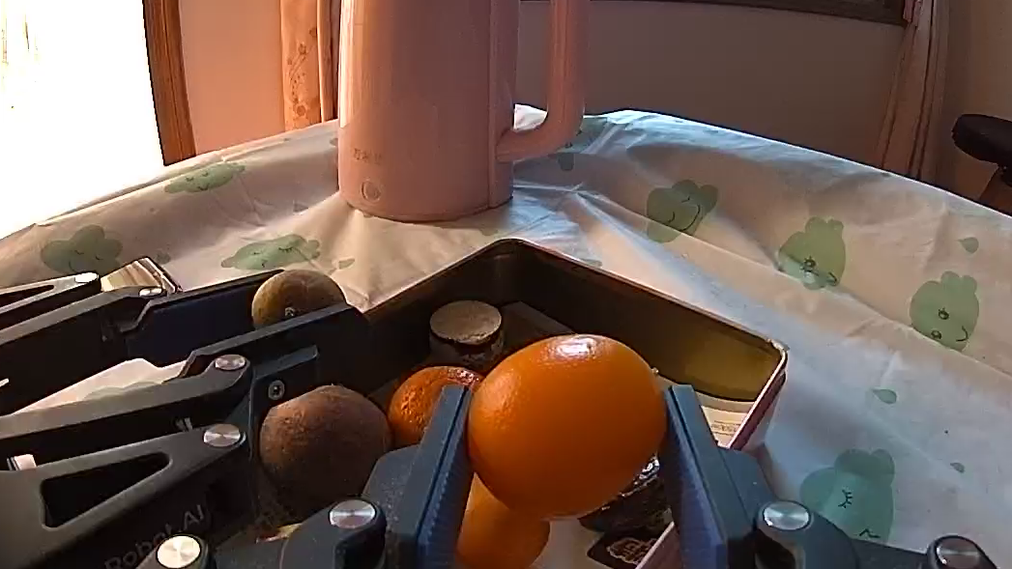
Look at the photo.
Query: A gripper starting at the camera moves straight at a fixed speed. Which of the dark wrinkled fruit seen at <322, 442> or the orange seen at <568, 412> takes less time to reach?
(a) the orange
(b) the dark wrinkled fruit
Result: (a) the orange
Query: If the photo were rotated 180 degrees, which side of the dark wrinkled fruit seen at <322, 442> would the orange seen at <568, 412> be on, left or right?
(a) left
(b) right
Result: (a) left
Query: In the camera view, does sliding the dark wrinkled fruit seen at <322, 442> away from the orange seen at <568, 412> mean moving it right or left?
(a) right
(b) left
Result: (b) left
